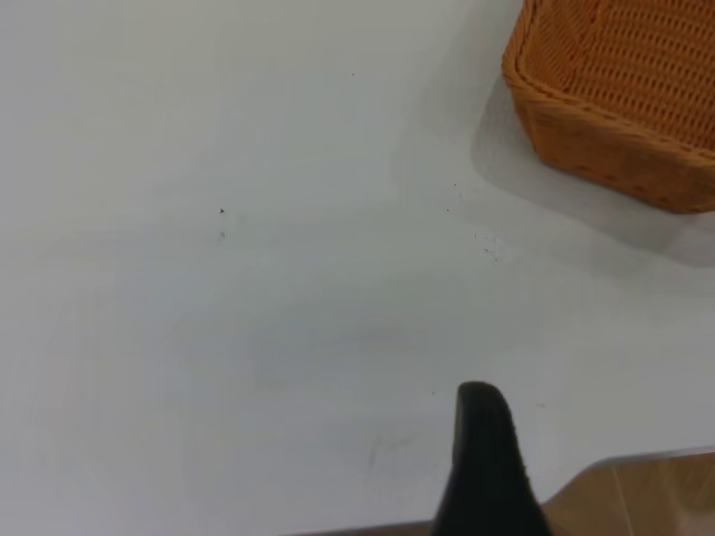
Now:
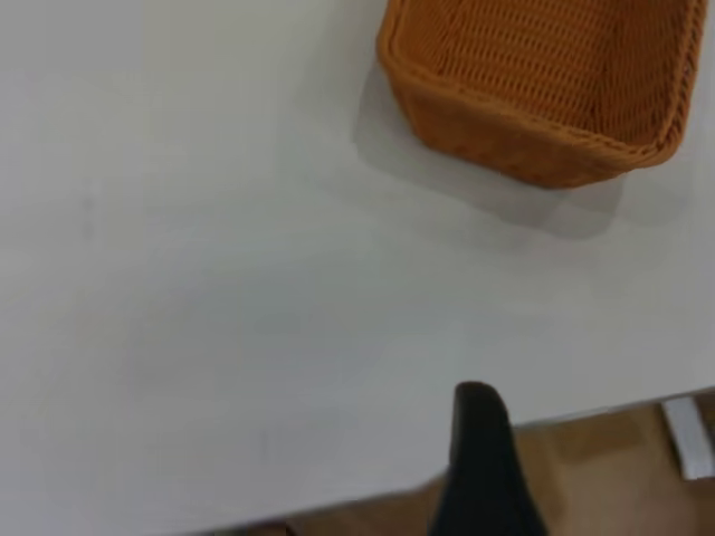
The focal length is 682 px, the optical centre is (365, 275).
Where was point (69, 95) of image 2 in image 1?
[211, 107]
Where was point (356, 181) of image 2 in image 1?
[473, 196]
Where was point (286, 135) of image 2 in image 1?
[406, 150]
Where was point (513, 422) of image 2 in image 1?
[621, 452]
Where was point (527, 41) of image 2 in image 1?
[661, 62]
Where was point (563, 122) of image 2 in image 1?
[695, 144]
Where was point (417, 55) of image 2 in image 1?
[543, 73]
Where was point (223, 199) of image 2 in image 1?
[343, 208]
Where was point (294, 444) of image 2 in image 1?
[394, 449]
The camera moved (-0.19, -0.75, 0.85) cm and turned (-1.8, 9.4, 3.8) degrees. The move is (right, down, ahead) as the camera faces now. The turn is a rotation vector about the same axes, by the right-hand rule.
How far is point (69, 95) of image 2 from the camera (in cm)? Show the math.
Same point in image 1: (211, 107)
Lens distortion: small
Corrected for the turn = (211, 107) rotated by (1.8, -9.4, -3.8) degrees = (73, 89)
Parallax in y = 89 - 95 = -6 px, too small to triangulate
Depth: about 50.9 cm
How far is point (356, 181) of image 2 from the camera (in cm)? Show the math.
Same point in image 1: (473, 196)
Lens distortion: small
Corrected for the turn = (473, 196) rotated by (1.8, -9.4, -3.8) degrees = (354, 172)
Parallax in y = 172 - 181 = -9 px, too small to triangulate
Depth: about 49.9 cm
